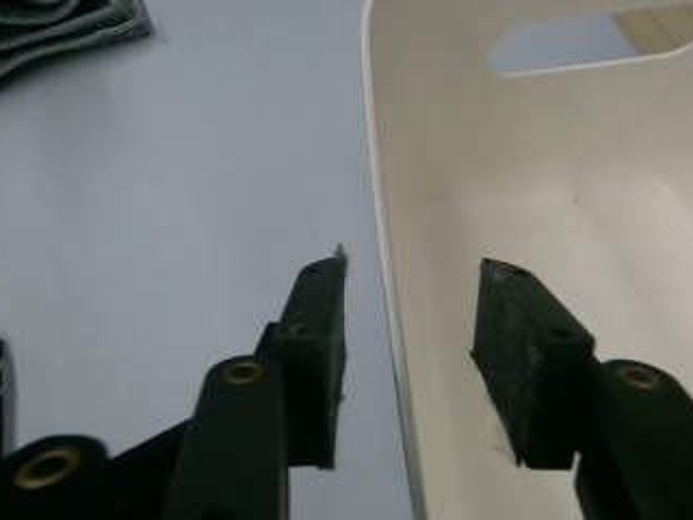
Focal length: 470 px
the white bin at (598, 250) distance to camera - 241 millimetres
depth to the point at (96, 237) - 272 millimetres
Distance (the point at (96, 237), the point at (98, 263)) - 16 millimetres
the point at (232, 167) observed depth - 279 millimetres
